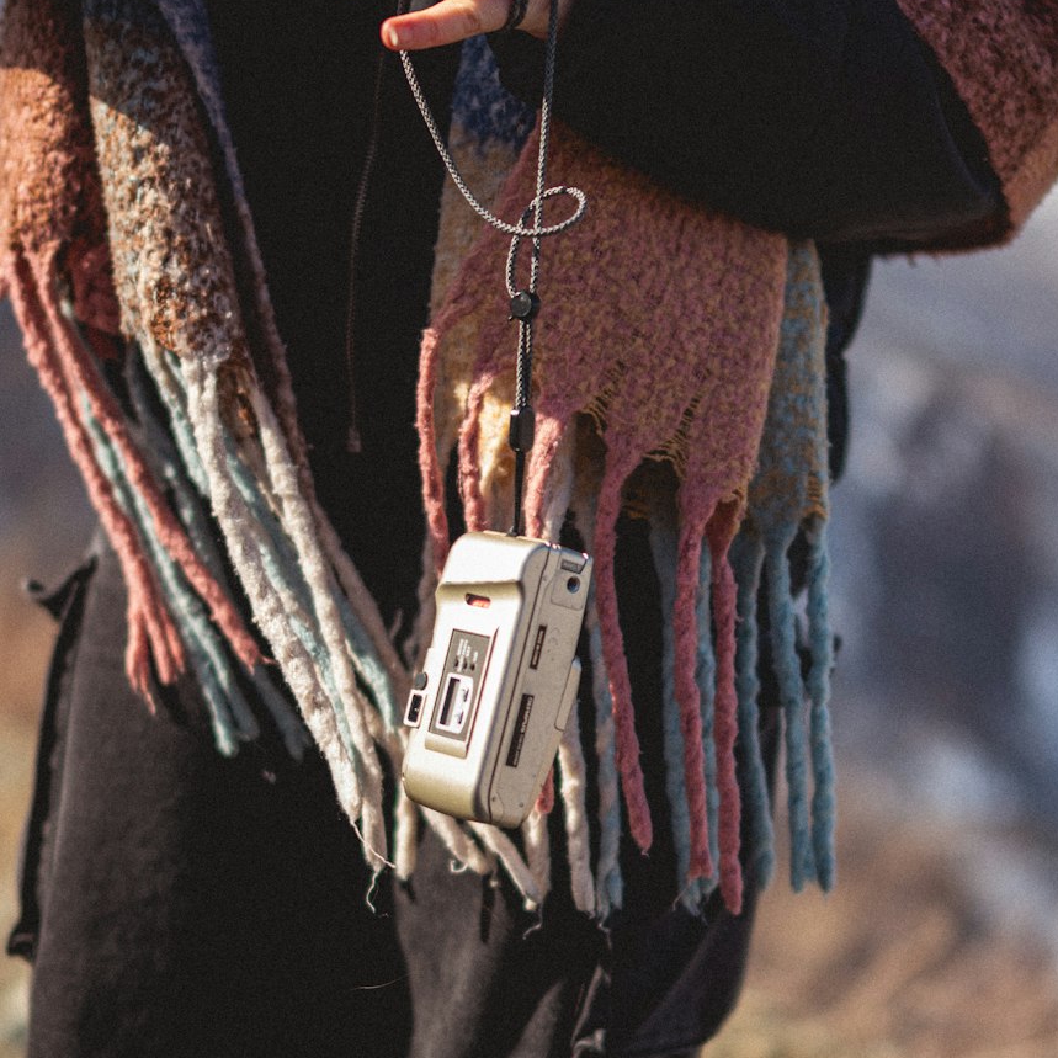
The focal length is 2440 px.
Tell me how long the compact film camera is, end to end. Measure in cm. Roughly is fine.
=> ~11 cm
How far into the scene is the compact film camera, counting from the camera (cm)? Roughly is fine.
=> ~97 cm
